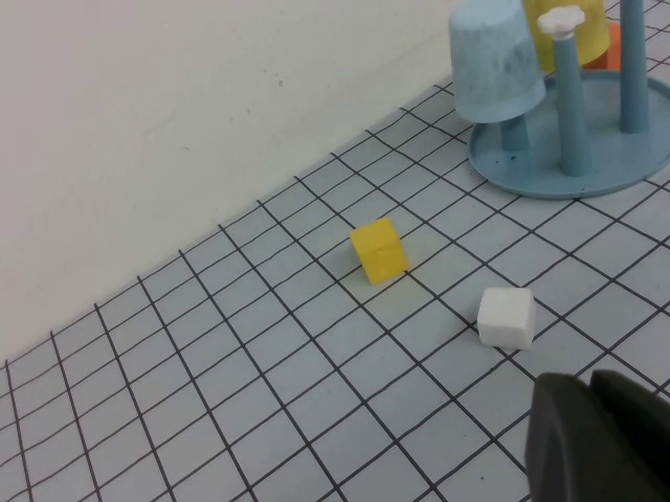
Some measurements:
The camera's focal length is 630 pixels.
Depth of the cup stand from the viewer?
580 mm

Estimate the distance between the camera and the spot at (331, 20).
656 mm

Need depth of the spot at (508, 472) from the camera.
394 mm

